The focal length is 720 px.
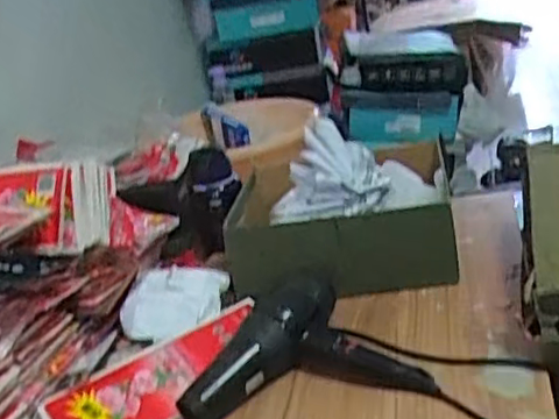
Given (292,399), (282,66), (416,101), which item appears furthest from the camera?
(282,66)

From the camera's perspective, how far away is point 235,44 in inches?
92.16

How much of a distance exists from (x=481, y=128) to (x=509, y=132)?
0.338m

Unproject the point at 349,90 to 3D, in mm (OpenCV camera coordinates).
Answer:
(207, -350, 2122)

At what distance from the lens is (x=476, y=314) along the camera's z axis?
906 millimetres

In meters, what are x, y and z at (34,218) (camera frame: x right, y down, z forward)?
(-0.295, 0.011, 0.904)

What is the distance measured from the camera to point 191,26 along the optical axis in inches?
92.46

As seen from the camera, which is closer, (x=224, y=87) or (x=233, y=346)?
(x=233, y=346)

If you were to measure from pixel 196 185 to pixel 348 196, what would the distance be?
313 mm

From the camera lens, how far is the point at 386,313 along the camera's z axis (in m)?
0.954

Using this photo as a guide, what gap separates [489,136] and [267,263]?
1.751 meters

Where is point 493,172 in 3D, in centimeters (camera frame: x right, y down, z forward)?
(83.3, -14.4, 277.2)

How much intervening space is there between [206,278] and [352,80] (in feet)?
3.869

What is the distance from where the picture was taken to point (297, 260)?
104.4 cm

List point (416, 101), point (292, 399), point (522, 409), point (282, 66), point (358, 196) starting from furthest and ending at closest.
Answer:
point (282, 66), point (416, 101), point (358, 196), point (292, 399), point (522, 409)

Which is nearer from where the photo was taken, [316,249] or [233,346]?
[233,346]

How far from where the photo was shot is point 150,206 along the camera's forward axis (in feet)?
4.091

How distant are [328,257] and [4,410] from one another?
1.487ft

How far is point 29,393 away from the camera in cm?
88.5

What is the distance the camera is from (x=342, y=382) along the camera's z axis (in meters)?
0.851

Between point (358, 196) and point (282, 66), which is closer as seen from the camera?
point (358, 196)

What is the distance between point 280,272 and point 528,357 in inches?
15.63

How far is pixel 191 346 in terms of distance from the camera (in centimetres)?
93.4
